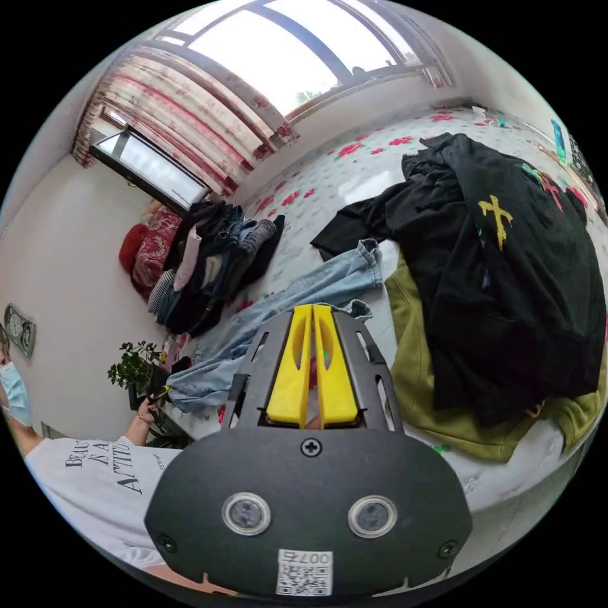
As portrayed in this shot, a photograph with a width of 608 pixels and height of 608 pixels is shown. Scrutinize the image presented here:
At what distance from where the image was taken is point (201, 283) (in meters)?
0.69

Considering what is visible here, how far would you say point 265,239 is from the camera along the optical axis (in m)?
0.67

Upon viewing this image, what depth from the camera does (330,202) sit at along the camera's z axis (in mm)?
638

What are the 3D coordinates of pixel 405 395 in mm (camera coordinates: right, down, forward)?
(151, 128, 231)

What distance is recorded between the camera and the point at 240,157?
39.92 inches

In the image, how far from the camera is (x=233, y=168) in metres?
1.08

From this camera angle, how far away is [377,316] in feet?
1.14

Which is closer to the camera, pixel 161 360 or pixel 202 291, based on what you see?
pixel 202 291

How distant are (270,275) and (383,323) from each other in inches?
18.98

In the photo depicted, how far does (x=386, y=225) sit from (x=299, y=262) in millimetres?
304

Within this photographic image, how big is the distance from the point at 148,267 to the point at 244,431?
4.836 ft

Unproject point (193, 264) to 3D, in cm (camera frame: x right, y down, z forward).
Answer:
(-42.8, -17.9, 58.1)

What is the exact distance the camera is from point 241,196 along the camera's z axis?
1333 mm

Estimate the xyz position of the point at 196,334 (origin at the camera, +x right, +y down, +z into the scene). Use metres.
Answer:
(-0.638, 0.128, 0.909)

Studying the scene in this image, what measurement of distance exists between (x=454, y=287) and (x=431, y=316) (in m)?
0.06

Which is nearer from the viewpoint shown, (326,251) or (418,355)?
(418,355)

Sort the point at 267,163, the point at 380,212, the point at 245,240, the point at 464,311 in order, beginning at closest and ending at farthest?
the point at 464,311 < the point at 380,212 < the point at 245,240 < the point at 267,163

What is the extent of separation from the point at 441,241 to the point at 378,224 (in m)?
0.21

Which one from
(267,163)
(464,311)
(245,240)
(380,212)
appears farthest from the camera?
(267,163)

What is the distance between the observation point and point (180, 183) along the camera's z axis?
1139 millimetres

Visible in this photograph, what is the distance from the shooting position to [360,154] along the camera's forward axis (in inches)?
27.10

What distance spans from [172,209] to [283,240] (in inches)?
46.97

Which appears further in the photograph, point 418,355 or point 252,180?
point 252,180
